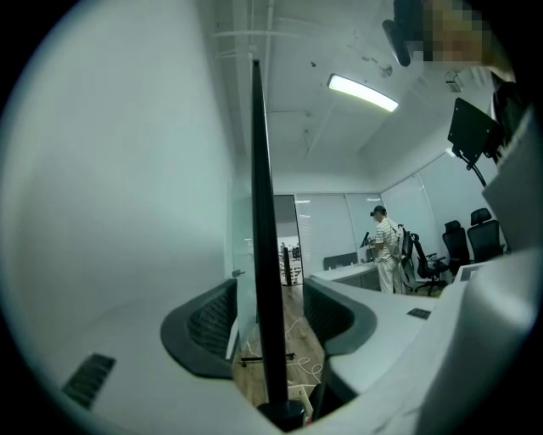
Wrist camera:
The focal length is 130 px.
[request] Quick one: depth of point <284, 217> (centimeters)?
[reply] 292.4 centimeters
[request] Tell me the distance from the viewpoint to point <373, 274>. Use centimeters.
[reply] 218.2 centimeters
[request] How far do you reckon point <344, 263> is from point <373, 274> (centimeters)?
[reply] 86.2 centimeters
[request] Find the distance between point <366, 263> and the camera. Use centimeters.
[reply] 194.1 centimeters
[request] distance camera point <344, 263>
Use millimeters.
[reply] 2188 millimeters
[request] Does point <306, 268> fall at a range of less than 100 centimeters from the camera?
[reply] no
